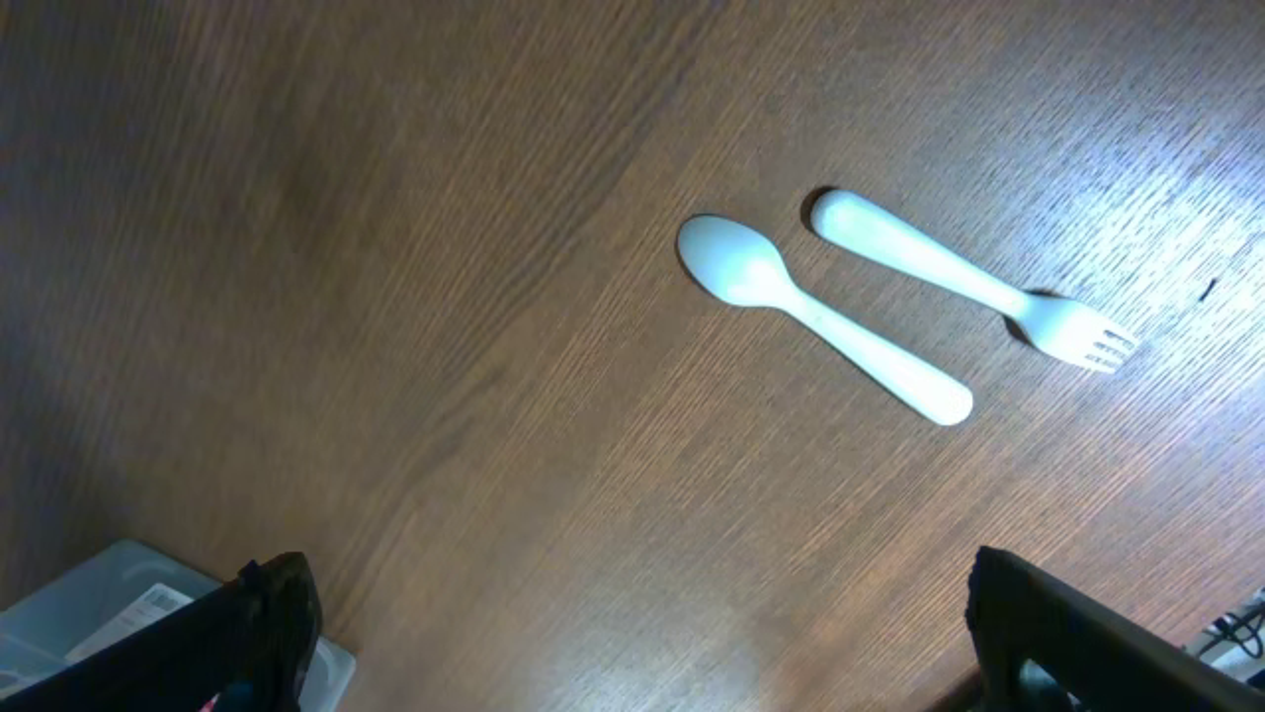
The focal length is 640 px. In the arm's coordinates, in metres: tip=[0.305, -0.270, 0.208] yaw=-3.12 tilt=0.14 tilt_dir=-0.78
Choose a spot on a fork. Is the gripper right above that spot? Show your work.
Fork: at (1070, 333)
Spot straight below the gripper: (675, 280)
Offset right in the image ≈ 0.173 m
Offset up in the image ≈ -0.017 m
Image right, in the arm's axes = (cos(yaw), sin(yaw)) = (cos(-3.12), sin(-3.12)) = (-1.000, -0.022)
Image up, in the arm's axes = (-sin(yaw), cos(yaw)) = (0.022, -1.000)
Move = offset right · image right + offset up · image up = 0.173 · (-1.000, -0.022) + (-0.017) · (0.022, -1.000) = (-0.173, 0.013) m
New position = tip + move = (0.305, -0.270) + (-0.173, 0.013) = (0.132, -0.257) m
Distance to move = √((-0.173)² + 0.013²) = 0.173 m
Lined up (within 0.02 m)? 0.173 ≥ 0.02, so no
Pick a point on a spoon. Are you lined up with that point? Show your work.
Spoon: at (732, 258)
Spot straight below the gripper: (675, 280)
Offset right in the image ≈ 0.024 m
Offset up in the image ≈ 0.012 m
Image right, in the arm's axes = (cos(yaw), sin(yaw)) = (cos(-3.12), sin(-3.12)) = (-1.000, -0.022)
Image up, in the arm's axes = (-sin(yaw), cos(yaw)) = (0.022, -1.000)
Move = offset right · image right + offset up · image up = 0.024 · (-1.000, -0.022) + 0.012 · (0.022, -1.000) = (-0.024, -0.013) m
New position = tip + move = (0.305, -0.270) + (-0.024, -0.013) = (0.281, -0.283) m
Distance to move = √((-0.024)² + (-0.013)²) = 0.027 m
Lined up (within 0.02 m)? 0.027 ≥ 0.02, so no
